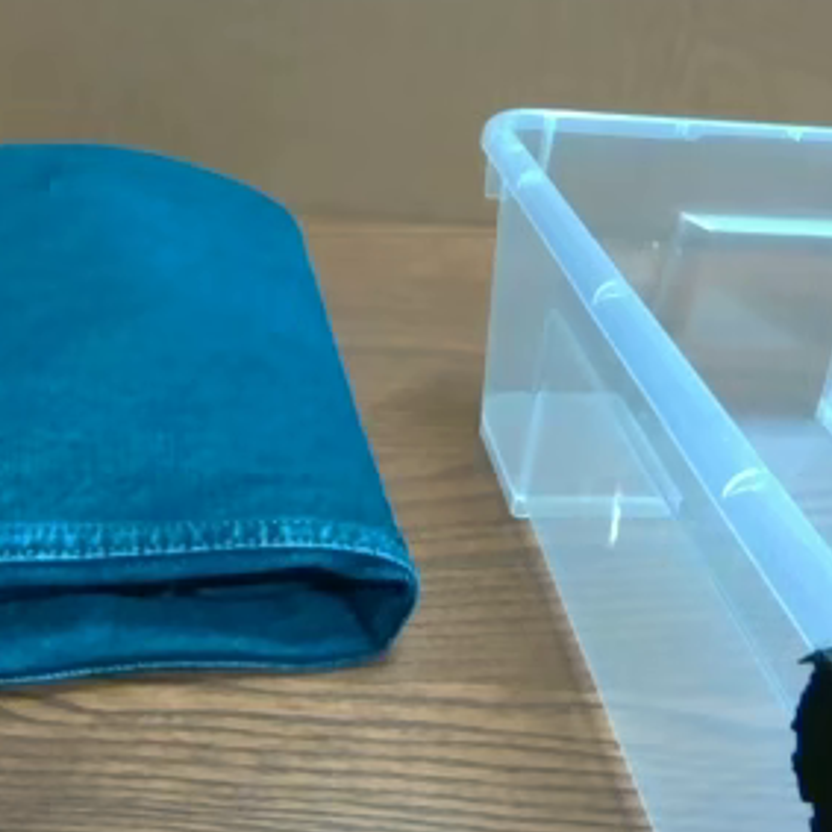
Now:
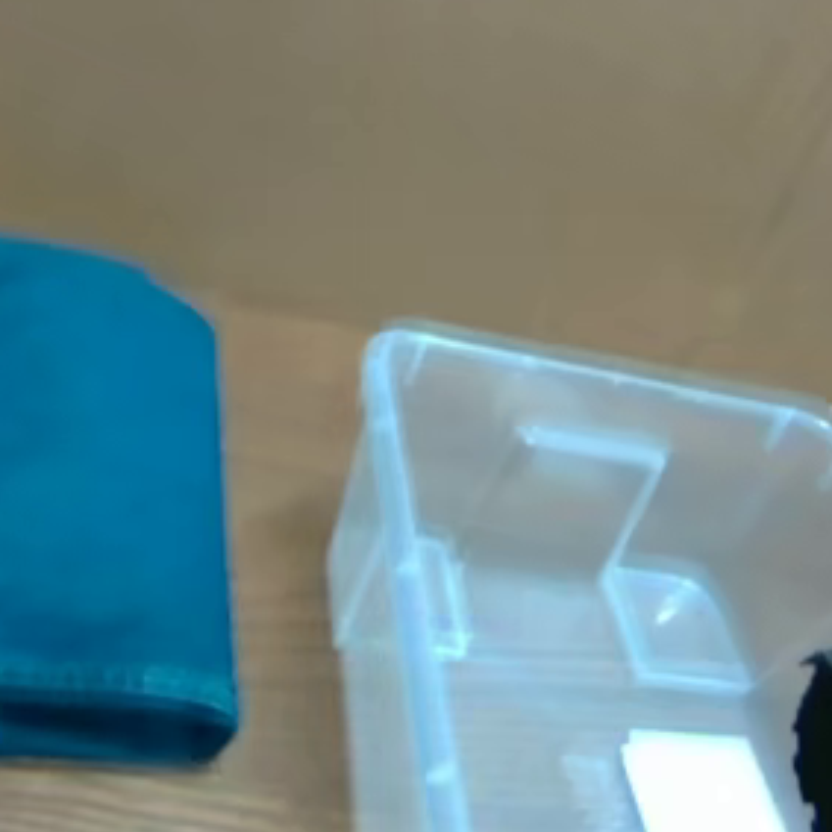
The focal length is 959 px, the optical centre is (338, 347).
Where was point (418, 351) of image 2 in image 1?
[549, 123]
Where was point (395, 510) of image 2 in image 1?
[573, 244]
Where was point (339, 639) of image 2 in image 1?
[517, 504]
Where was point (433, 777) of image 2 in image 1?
[741, 489]
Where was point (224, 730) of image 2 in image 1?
[399, 590]
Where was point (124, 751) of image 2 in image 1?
[273, 642]
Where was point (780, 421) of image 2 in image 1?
out of view
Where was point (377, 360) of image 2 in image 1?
[502, 130]
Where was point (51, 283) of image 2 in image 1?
[103, 174]
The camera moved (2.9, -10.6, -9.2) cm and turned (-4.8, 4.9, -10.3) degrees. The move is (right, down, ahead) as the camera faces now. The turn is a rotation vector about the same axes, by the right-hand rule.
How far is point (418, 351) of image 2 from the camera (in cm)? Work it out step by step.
In image 1: (549, 123)
Lens distortion: small
With the camera's turn undone = (549, 123) rotated by (4.8, -4.9, 10.3) degrees = (512, 76)
Disparity in y = 76 - 351 = -275 px
Pixels from centre = 76 - 347 = -271 px
Depth = (focal length * move down - pixels from centre * move ahead) / disparity = (959 * (-10.6) - (-271) * (-9.2)) / (-275) = (-10165.4 - 2493.2) / (-275) = -12658.6 / (-275) = 46.0 cm
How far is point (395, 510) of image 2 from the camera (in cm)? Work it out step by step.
In image 1: (573, 244)
Lens distortion: small
With the camera's turn undone = (573, 244) rotated by (4.8, -4.9, 10.3) degrees = (512, 201)
Disparity in y = 201 - 510 = -309 px
Pixels from centre = 201 - 347 = -146 px
Depth = (focal length * move down - pixels from centre * move ahead) / disparity = (959 * (-10.6) - (-146) * (-9.2)) / (-309) = (-10165.4 - 1343.2) / (-309) = -11508.6 / (-309) = 37.2 cm
